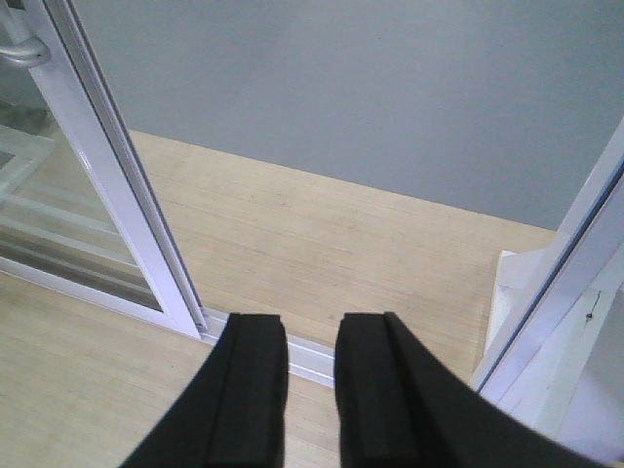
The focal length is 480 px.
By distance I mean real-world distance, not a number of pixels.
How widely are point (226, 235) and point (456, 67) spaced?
1.087 meters

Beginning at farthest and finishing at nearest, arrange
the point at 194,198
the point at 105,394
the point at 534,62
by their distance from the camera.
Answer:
the point at 534,62
the point at 194,198
the point at 105,394

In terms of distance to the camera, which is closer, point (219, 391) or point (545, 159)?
point (219, 391)

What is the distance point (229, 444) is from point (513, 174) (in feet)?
4.917

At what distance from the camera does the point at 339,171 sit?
1477 mm

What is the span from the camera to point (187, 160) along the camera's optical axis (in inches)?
60.14

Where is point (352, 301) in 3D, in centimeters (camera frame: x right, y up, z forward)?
(9.6, -20.5, 117.5)

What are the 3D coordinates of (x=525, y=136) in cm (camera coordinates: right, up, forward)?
(66.9, 25.5, 154.3)

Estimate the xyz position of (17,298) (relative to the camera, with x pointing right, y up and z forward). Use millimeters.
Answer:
(-771, -212, 1271)

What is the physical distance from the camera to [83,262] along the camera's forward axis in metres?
1.145

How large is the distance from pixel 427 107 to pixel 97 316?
1201 mm

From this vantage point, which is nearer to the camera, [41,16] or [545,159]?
[41,16]

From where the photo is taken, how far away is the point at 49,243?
1.139m

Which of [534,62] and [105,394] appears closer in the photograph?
[105,394]

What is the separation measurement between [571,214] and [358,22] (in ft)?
5.568

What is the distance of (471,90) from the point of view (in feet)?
5.615

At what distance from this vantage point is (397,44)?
1922mm

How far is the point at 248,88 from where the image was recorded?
69.96 inches

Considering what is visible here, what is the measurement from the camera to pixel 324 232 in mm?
1314

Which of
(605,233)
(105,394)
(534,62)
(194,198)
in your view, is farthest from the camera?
(534,62)

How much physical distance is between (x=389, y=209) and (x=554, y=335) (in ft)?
2.557

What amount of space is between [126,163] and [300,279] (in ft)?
2.036

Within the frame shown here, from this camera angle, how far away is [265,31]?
2024 mm
